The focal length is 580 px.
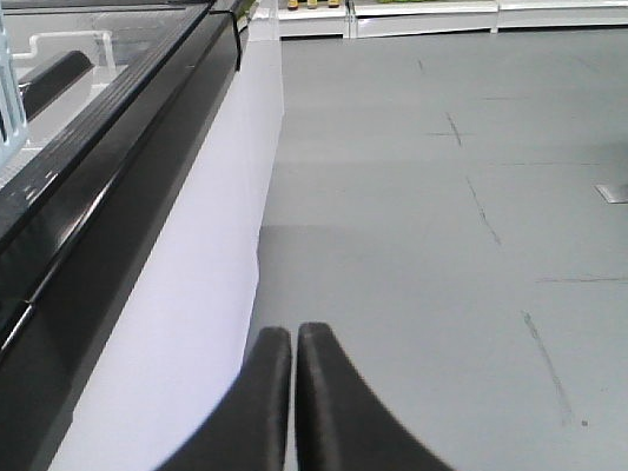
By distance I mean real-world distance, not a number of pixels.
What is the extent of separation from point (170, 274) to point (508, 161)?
1.904 m

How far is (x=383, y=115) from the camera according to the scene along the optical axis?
8.666ft

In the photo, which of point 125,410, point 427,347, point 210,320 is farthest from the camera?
point 427,347

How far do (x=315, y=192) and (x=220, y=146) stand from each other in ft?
4.109

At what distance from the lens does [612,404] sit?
126.2 centimetres

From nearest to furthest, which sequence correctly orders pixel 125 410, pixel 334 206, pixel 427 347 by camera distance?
1. pixel 125 410
2. pixel 427 347
3. pixel 334 206

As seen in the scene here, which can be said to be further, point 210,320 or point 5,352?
point 210,320

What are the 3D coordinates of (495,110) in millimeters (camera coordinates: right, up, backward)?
(812, 564, -2640)

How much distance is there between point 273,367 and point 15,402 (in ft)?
0.674

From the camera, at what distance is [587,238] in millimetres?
1772

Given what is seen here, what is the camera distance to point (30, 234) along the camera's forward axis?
0.321 meters

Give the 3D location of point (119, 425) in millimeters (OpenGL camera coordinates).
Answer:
(-136, -133, -408)

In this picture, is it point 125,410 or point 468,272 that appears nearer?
point 125,410

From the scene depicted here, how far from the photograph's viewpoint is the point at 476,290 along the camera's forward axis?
158.3 centimetres

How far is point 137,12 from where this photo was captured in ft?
2.830

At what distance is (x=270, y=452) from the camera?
0.242ft

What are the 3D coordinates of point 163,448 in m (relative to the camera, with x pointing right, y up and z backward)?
(-0.135, -0.189, -0.524)

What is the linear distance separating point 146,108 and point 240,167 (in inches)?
19.87

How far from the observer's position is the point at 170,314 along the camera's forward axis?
1.769ft

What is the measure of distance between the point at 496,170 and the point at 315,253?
836 mm

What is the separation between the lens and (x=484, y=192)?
2020 millimetres

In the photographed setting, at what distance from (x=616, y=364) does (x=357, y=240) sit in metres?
0.750

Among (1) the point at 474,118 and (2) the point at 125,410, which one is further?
(1) the point at 474,118
